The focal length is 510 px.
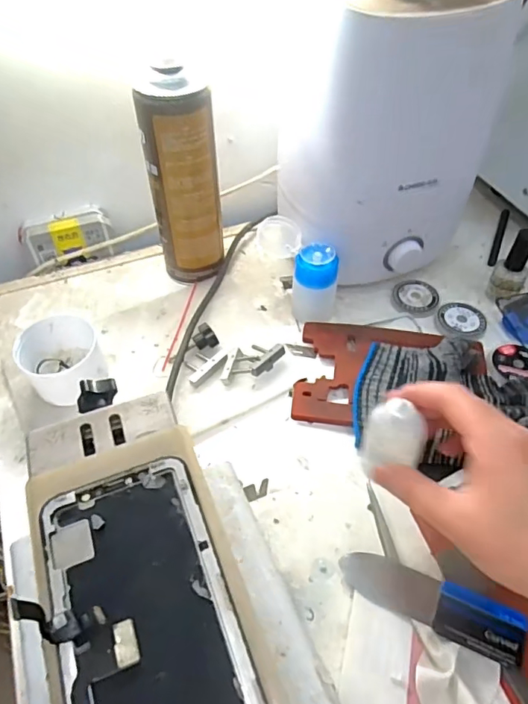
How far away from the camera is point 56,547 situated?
223 mm

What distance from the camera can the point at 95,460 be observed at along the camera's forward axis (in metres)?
0.251

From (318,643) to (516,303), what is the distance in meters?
0.371

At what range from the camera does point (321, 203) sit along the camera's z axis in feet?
1.472

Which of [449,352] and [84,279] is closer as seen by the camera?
[449,352]

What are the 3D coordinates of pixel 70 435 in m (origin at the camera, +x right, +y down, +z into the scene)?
(-0.099, 0.043, 0.262)

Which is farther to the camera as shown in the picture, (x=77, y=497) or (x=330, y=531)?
(x=330, y=531)

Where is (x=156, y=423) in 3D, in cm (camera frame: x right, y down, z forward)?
(-5.5, 3.7, 26.3)

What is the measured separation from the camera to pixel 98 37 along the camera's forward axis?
1.528 ft

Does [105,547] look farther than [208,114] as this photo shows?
No

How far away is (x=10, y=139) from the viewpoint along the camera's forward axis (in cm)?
49.1

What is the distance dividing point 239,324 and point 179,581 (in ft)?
1.019

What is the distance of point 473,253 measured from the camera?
577 millimetres

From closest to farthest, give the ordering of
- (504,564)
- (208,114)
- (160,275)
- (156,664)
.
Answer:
1. (156,664)
2. (504,564)
3. (208,114)
4. (160,275)

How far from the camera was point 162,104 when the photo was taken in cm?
40.5

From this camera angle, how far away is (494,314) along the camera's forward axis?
515mm

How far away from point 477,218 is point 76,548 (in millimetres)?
576

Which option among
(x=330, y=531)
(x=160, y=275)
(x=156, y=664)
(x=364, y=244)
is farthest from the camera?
(x=160, y=275)

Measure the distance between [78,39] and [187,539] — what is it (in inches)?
17.87

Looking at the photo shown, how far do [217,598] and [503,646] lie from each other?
219 mm

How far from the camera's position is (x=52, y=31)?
44.8 centimetres

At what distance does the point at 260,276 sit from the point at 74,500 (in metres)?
0.362

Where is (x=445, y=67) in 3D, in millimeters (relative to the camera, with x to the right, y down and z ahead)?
(133, -208, 375)
